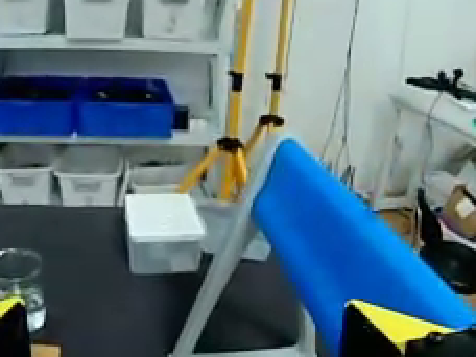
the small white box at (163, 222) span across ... 0.1 m
